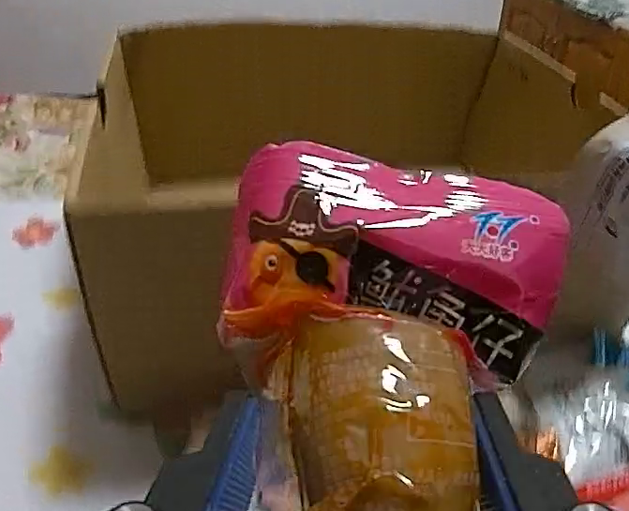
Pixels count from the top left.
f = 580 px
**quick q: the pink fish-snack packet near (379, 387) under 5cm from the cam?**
No.

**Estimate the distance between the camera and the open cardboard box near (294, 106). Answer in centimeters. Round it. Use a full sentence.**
The z-distance from the camera to the open cardboard box near (294, 106) is 43cm.

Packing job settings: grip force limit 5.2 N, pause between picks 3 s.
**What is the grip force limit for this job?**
The grip force limit is 5.2 N.

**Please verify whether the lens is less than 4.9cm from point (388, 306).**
No.

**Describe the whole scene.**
A gripper with dark jaws and blue inner pads is at the bottom of the view, with a shiny brown package between its jaws and a pink packet with a cartoon pirate just behind it. An open cardboard box stands behind them on a white surface with a red and yellow flower pattern. More plastic-wrapped items are on the right.

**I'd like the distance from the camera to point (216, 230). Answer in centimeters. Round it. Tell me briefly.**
Measured from the camera, point (216, 230) is 20cm away.

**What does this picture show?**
It shows a gripper with shiny snack-like packages in front of an open cardboard box on a flower-patterned surface.

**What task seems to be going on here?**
The gripper seems to be moving packaged items into or out of a cardboard box.

